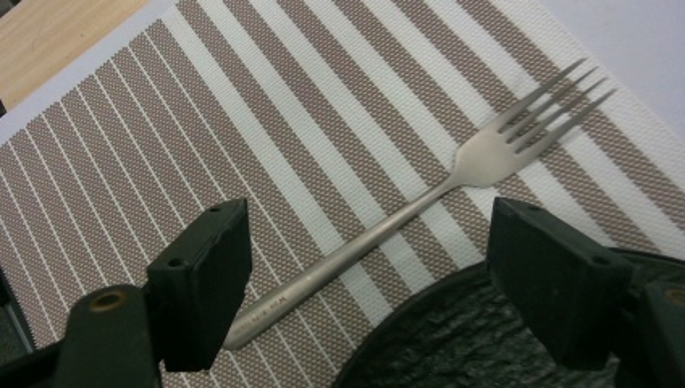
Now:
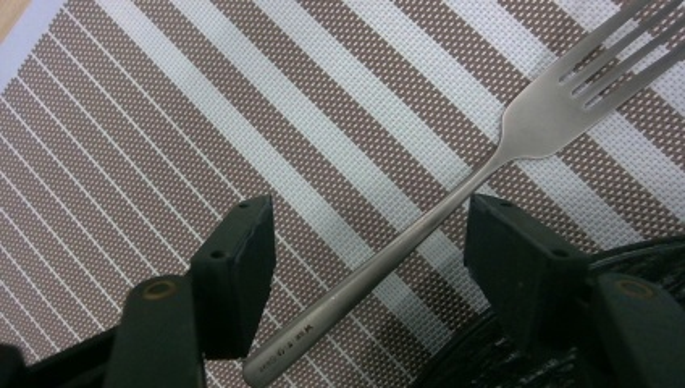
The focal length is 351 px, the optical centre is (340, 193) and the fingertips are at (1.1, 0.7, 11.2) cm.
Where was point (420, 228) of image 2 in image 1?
[383, 229]
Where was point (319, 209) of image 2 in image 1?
[307, 205]
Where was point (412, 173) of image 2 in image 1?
[384, 186]
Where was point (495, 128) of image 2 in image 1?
[450, 161]
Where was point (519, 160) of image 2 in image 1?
[466, 187]
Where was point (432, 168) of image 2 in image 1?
[399, 185]
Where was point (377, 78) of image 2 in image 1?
[367, 113]
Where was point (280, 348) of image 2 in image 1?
[255, 315]
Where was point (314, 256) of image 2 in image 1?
[297, 242]
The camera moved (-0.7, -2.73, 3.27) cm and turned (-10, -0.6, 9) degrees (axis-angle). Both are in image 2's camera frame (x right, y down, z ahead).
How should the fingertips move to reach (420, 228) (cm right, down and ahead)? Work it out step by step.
Match in image 1: (383, 229)
Lens distortion: small
Without the rotation = (383, 229) rotated by (10, 0.6, -9) degrees = (387, 160)
Disparity in y = 160 - 228 = -68 px
Pixels from centre = 160 - 193 = -33 px
Depth = (focal length * move down - pixels from centre * move ahead) / disparity = (351 * (-2.73) - (-33) * 3.27) / (-68) = (-958.23 - (-107.91)) / (-68) = -850.32 / (-68) = 12.5 cm
Right of the camera = (x - centre x) * depth / focal length = (420 - 340) * 12.5 / 351 = 2.8 cm
Down from the camera = (y - centre y) * depth / focal length = (228 - 193) * 12.5 / 351 = 1.2 cm
From the fingertips = (right, down, depth) - fingertips = (2.8, 1.2, 12.5) - (1.1, 0.7, 11.2) = (1.7, 0.5, 1.3) cm
Between the fingers? maybe
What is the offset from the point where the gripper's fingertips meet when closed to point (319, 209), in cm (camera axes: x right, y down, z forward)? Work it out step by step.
Match in image 1: (307, 205)
Lens distortion: small
Without the rotation = (307, 205) rotated by (10, 0.6, -9) degrees = (308, 148)
Disparity in y = 148 - 209 = -61 px
Pixels from centre = 148 - 193 = -45 px
Depth = (focal length * move down - pixels from centre * move ahead) / disparity = (351 * (-2.73) - (-45) * 3.27) / (-61) = (-958.23 - (-147.15)) / (-61) = -811.08 / (-61) = 13.3 cm
Right of the camera = (x - centre x) * depth / focal length = (319 - 340) * 13.3 / 351 = -0.8 cm
Down from the camera = (y - centre y) * depth / focal length = (209 - 193) * 13.3 / 351 = 0.6 cm
From the fingertips = (right, down, depth) - fingertips = (-0.8, 0.6, 13.3) - (1.1, 0.7, 11.2) = (-1.9, -0.1, 2.1) cm
Between the fingers? no
